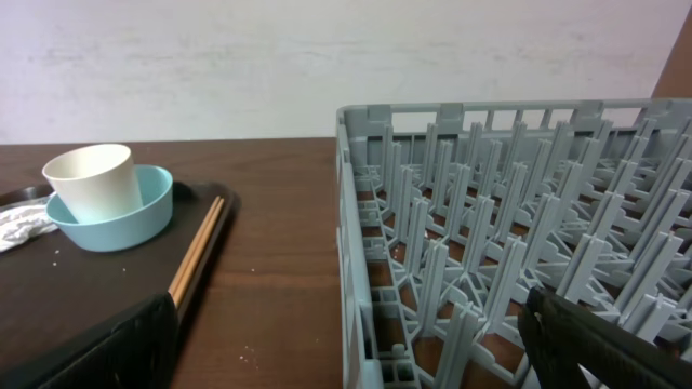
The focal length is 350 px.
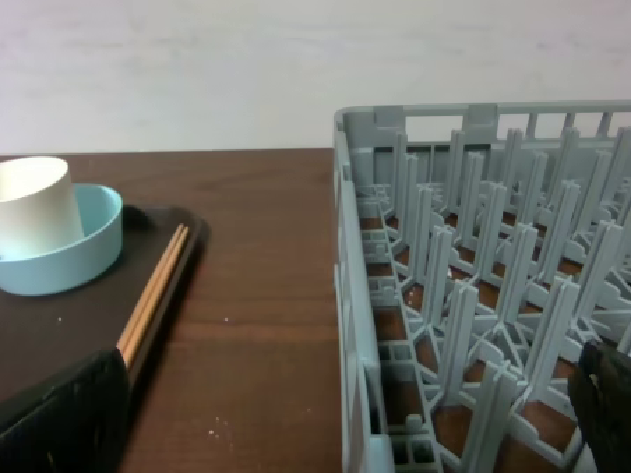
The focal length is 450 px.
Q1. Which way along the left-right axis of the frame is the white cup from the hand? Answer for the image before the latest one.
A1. Left

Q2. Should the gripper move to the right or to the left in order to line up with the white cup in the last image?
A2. Left

